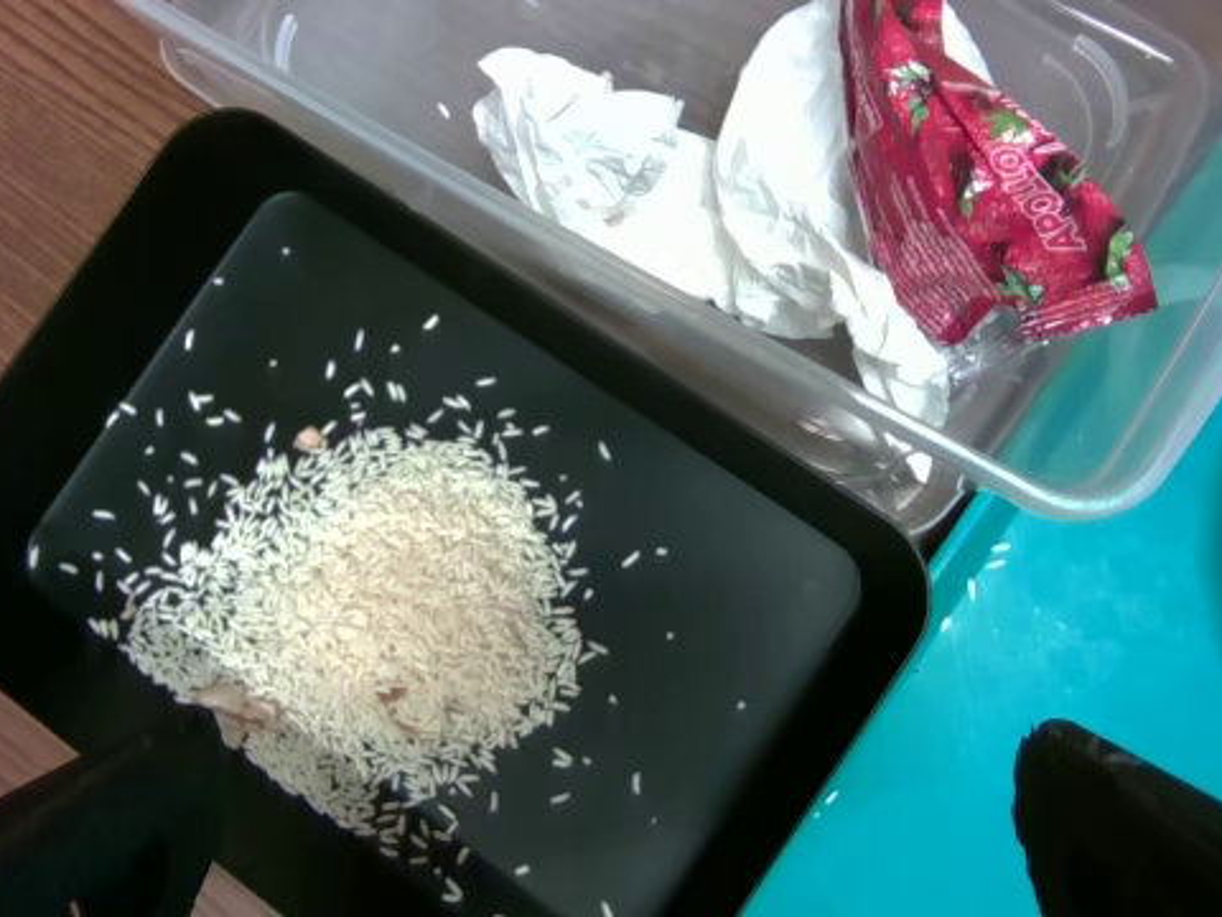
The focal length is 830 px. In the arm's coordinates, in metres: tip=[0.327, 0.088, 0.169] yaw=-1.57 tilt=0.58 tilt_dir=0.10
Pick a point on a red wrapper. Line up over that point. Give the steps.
Red wrapper: at (999, 233)
Spot straight below the gripper: (660, 631)
Gap right in the picture ~ 0.087 m
Gap up in the picture ~ 0.105 m
Picture right, in the arm's axes = (cos(yaw), sin(yaw)) = (cos(-1.57), sin(-1.57)) = (0.001, -1.000)
Picture up, in the arm's axes = (-sin(yaw), cos(yaw)) = (1.000, 0.001)
Move = gap right * picture right + gap up * picture up = 0.087 * (0.001, -1.000) + 0.105 * (1.000, 0.001) = (0.105, -0.087) m
New position = tip + move = (0.327, 0.088) + (0.105, -0.087) = (0.432, 0.001) m
Distance to move = sqrt(0.105**2 + (-0.087)**2) = 0.136 m
Lined up to begin with (within 0.02 m)? 0.136 >= 0.02, so no
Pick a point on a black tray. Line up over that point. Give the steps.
Black tray: at (785, 589)
Spot straight below the gripper: (660, 631)
Gap right in the picture ~ 0.039 m
Gap up in the picture ~ 0.013 m
Picture right, in the arm's axes = (cos(yaw), sin(yaw)) = (cos(-1.57), sin(-1.57)) = (0.001, -1.000)
Picture up, in the arm's axes = (-sin(yaw), cos(yaw)) = (1.000, 0.001)
Move = gap right * picture right + gap up * picture up = 0.039 * (0.001, -1.000) + 0.013 * (1.000, 0.001) = (0.013, -0.039) m
New position = tip + move = (0.327, 0.088) + (0.013, -0.039) = (0.340, 0.049) m
Distance to move = sqrt(0.013**2 + (-0.039)**2) = 0.041 m
Lined up to begin with (within 0.02 m)? 0.041 >= 0.02, so no
